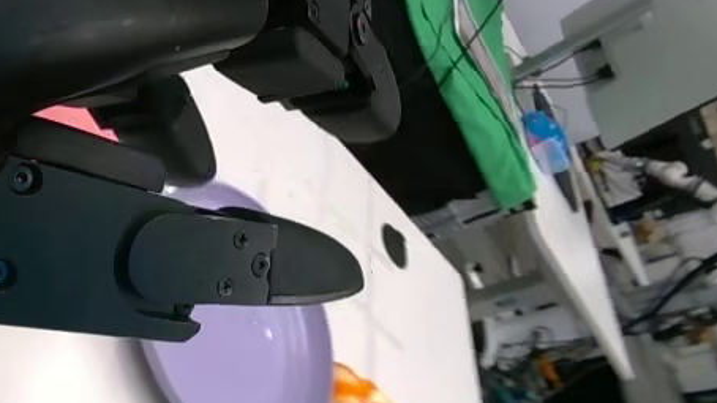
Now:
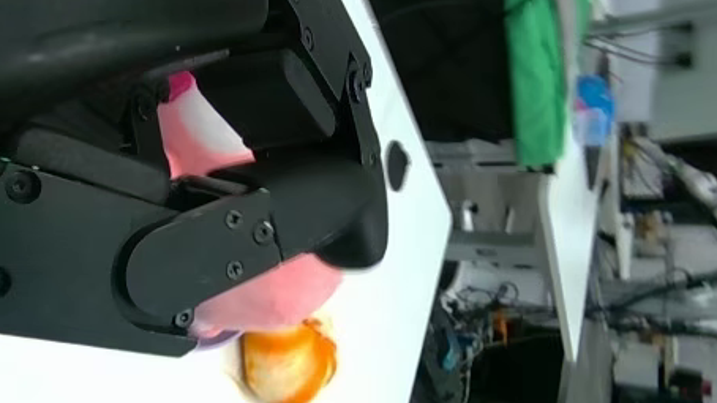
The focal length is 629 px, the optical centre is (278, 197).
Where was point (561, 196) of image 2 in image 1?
[551, 226]
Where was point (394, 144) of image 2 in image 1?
[385, 227]
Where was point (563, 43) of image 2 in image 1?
[497, 93]
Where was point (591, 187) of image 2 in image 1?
[575, 209]
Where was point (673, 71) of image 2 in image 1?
[601, 85]
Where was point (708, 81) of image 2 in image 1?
[633, 83]
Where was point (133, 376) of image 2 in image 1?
out of view
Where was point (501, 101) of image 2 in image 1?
[464, 160]
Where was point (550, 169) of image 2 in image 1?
[531, 205]
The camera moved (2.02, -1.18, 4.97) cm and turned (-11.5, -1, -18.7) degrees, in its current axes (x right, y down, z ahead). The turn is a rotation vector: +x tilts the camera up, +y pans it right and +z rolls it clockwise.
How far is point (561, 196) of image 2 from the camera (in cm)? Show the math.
Same point in image 1: (551, 226)
Lens distortion: small
Corrected for the turn = (551, 226) rotated by (11.5, 1, 18.7) degrees = (560, 190)
Shift in y = 190 - 196 = -6 px, too small to triangulate
Depth ≈ 133.5 cm
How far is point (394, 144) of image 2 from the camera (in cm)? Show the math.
Same point in image 1: (385, 227)
Lens distortion: small
Corrected for the turn = (385, 227) rotated by (11.5, 1, 18.7) degrees = (402, 137)
Shift in x = 402 - 394 = 8 px, too small to triangulate
Depth ≈ 73.6 cm
